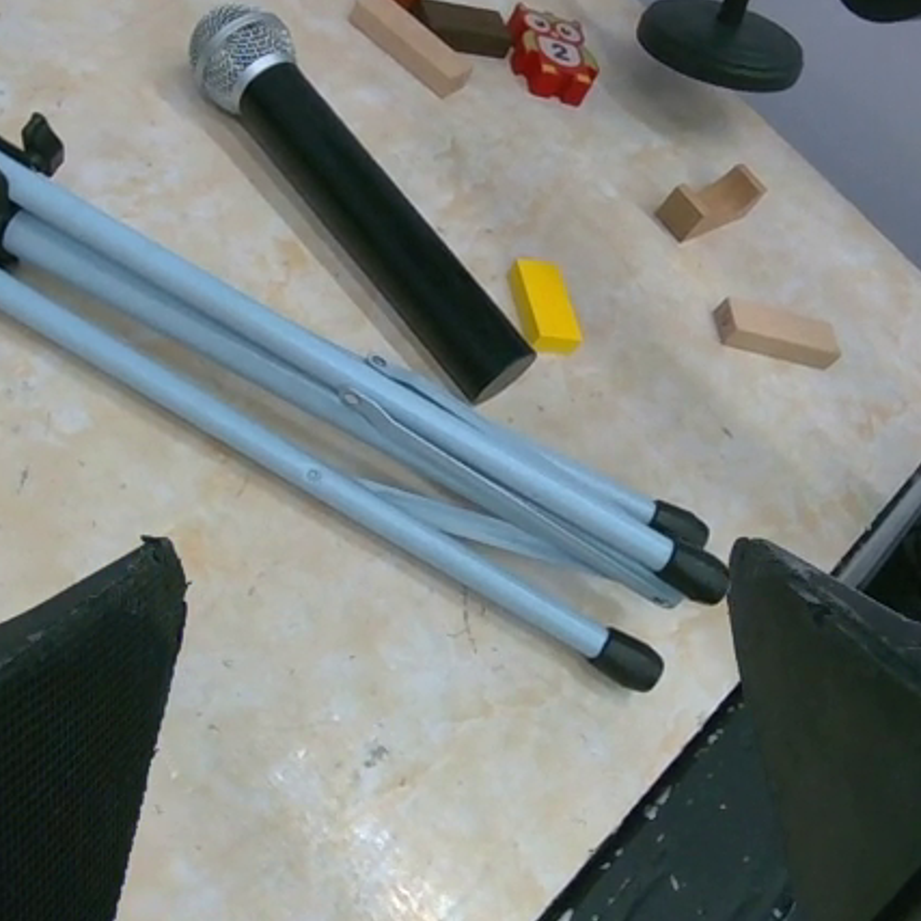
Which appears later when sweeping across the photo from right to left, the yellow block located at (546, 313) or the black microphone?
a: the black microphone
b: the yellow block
a: the black microphone
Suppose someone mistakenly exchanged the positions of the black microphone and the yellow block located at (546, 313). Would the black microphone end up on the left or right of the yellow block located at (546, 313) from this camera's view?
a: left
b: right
b: right
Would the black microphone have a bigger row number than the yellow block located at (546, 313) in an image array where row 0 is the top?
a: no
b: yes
a: no
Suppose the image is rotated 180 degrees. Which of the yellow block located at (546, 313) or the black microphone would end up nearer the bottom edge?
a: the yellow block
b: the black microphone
b: the black microphone
